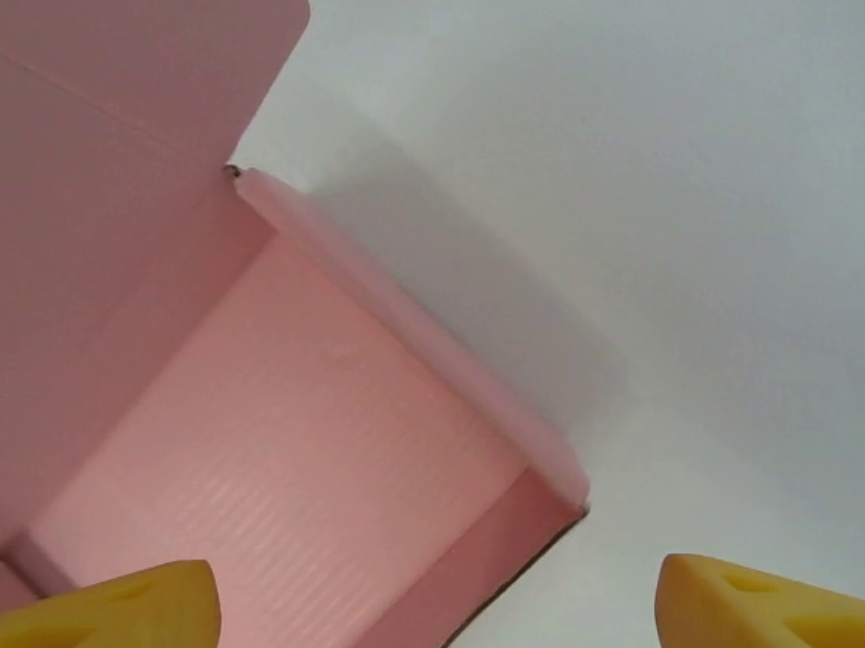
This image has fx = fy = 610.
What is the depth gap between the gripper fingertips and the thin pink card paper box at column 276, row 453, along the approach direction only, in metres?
0.075

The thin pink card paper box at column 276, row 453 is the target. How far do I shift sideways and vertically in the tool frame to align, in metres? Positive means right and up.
[-0.046, -0.028]

